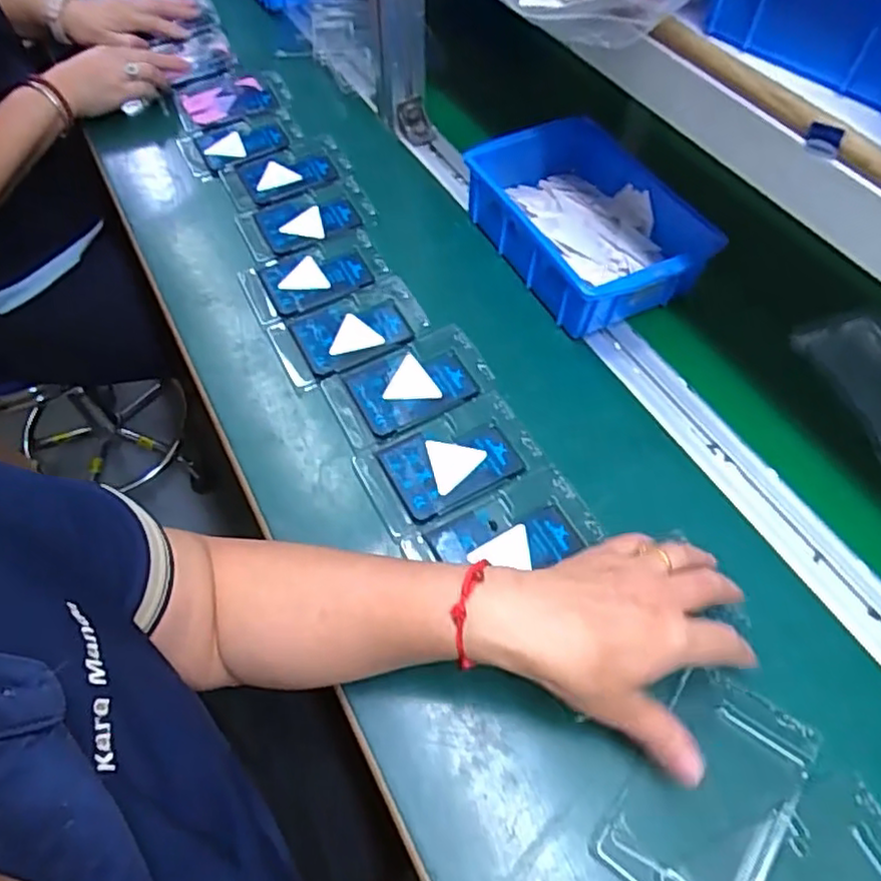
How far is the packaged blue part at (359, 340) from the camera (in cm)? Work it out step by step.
Edges: (281, 360), (417, 304)
Physical size ≈ 12.6 cm
Apparent size = sqrt((417 - 281)^2 + (360 - 304)^2) = 147 px
Focal length ≈ 670 px
Depth = focal length * physical size / apparent size = 670 * 12.6 / 147 = 57.4 cm
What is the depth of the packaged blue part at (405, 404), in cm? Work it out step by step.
Edges: (337, 420), (480, 355)
Physical size ≈ 12.5 cm
Apparent size = sqrt((480 - 337)^2 + (420 - 355)^2) = 157 px
Depth = focal length * physical size / apparent size = 670 * 12.5 / 157 = 53.3 cm
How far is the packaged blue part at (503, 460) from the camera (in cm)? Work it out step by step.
Edges: (372, 500), (520, 426)
Physical size ≈ 12.3 cm
Apparent size = sqrt((520 - 372)^2 + (500 - 426)^2) = 165 px
Depth = focal length * physical size / apparent size = 670 * 12.3 / 165 = 49.9 cm
